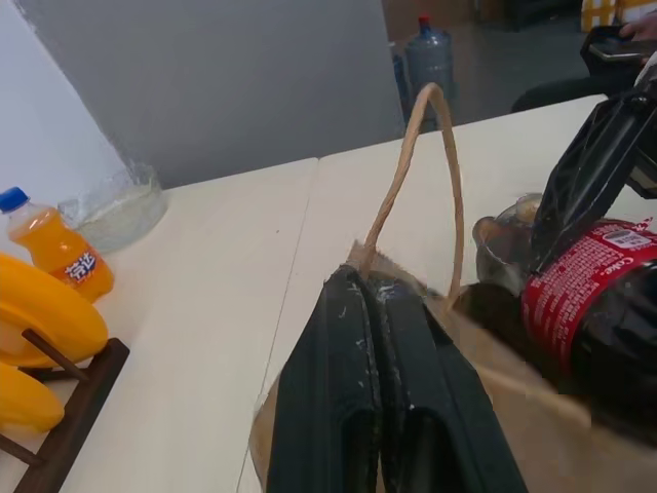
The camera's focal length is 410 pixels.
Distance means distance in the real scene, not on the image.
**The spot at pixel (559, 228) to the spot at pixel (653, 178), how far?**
0.047 m

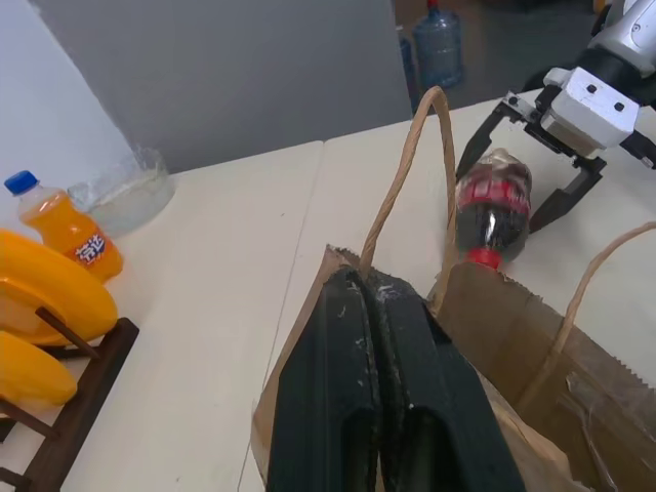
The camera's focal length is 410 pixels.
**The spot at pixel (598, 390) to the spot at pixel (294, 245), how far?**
0.318 m

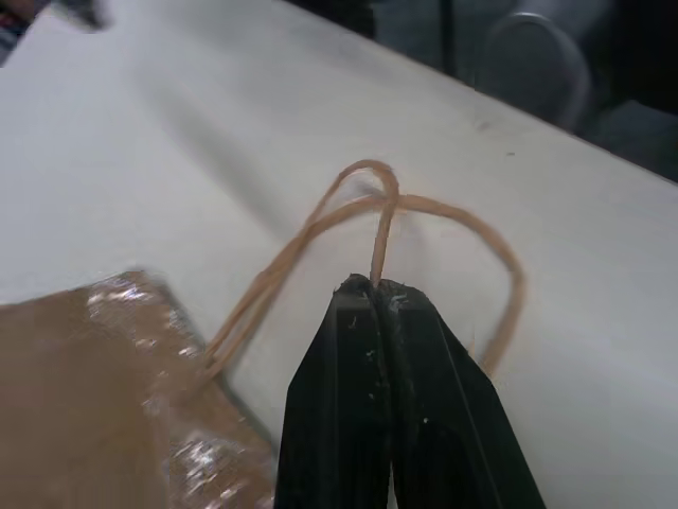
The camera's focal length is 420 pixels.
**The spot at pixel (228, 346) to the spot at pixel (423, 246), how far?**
0.071 m

